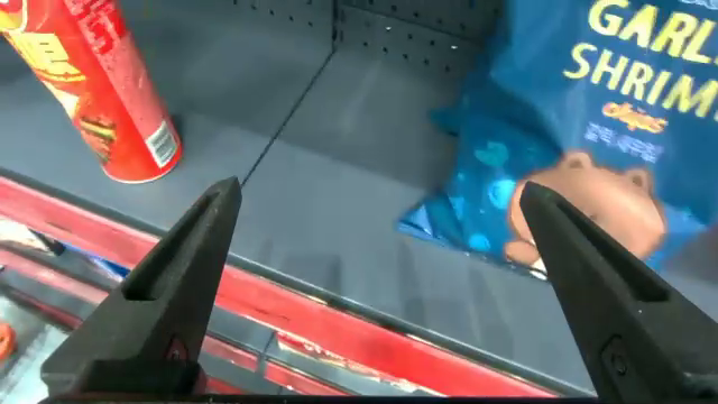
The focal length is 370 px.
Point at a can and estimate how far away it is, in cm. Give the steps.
Pixel: (107, 95)
Edge pixels: (60, 104), (135, 47)
Size in the image = √((135 − 60)² + (104 − 47)²) = 94 px
Real size ≈ 6.5 cm
Distance from the camera = focal length × real size / size in the image = 370 × 6.5 / 94 = 25.6 cm
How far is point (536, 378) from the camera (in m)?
0.248
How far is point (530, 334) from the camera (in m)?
0.263
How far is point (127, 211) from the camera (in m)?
0.294
